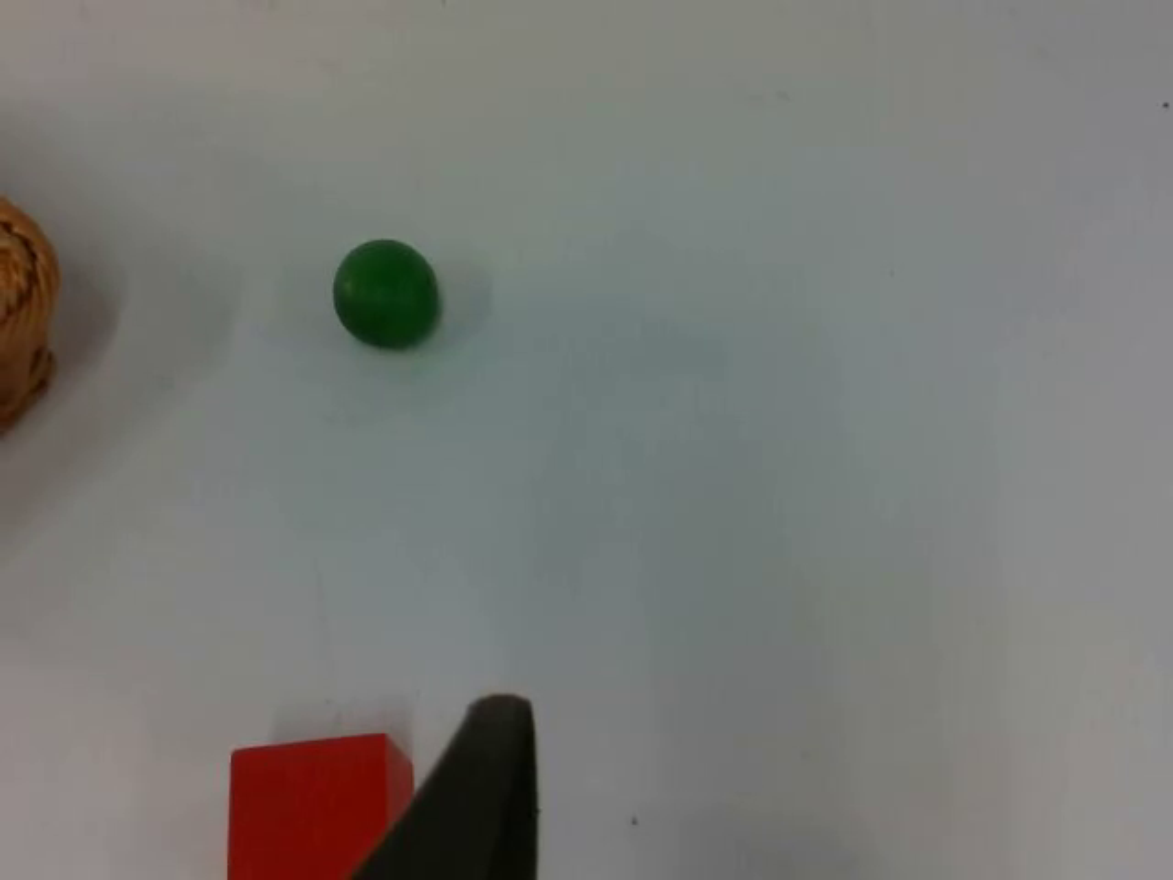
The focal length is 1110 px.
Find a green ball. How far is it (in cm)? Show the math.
Location: (385, 285)
Edges: (387, 241), (387, 347)
Size in pixels = 347 − 241 = 106 px
Real size ≈ 4.3 cm
Depth = focal length × real size ÷ size in pixels = 1110 × 4.3 ÷ 106 = 45.0 cm
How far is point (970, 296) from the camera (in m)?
0.482
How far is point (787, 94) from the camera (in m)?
0.539
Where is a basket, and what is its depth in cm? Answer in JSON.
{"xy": [30, 275], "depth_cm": 42.3}
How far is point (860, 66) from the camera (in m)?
0.546
